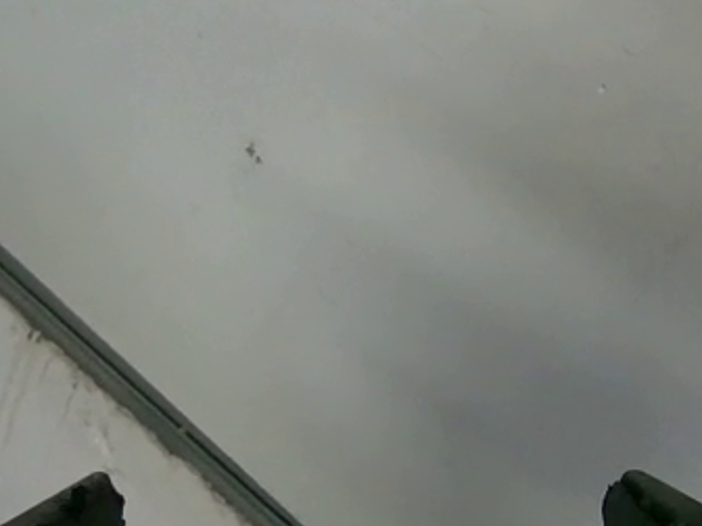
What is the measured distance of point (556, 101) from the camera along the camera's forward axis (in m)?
0.27

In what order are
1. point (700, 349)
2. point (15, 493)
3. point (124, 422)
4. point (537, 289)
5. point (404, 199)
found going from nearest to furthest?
point (700, 349) < point (537, 289) < point (404, 199) < point (124, 422) < point (15, 493)

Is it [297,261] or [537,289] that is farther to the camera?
[297,261]

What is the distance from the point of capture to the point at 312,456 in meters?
0.32

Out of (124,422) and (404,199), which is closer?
(404,199)

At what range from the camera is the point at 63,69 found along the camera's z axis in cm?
38.9

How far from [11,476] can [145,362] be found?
4.48 inches

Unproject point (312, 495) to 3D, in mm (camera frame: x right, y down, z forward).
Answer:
(-16, 93, 321)

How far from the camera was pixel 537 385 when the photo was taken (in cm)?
27.0

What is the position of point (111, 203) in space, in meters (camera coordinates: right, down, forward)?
(-0.107, -0.026, 0.376)

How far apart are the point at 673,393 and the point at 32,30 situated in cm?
32.5

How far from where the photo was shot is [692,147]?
0.799 ft

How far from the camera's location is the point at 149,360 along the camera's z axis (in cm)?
36.7

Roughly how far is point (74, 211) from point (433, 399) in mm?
200

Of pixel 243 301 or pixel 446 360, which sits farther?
pixel 243 301

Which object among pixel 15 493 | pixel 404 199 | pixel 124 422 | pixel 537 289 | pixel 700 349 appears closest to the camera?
pixel 700 349

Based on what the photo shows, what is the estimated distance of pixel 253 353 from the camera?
1.096 feet

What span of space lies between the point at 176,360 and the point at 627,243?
0.20 meters

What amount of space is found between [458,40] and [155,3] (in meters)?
0.14

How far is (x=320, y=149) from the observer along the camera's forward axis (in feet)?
1.03

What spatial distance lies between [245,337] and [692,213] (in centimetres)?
17.7

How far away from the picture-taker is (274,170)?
325mm

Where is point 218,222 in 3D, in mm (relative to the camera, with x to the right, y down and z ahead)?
(-54, -16, 342)
